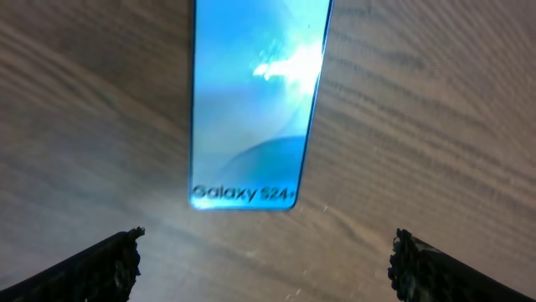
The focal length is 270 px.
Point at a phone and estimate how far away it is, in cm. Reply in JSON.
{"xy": [254, 101], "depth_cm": 16.3}
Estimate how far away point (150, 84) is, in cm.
15.9
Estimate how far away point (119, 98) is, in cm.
15.9
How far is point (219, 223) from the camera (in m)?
0.202
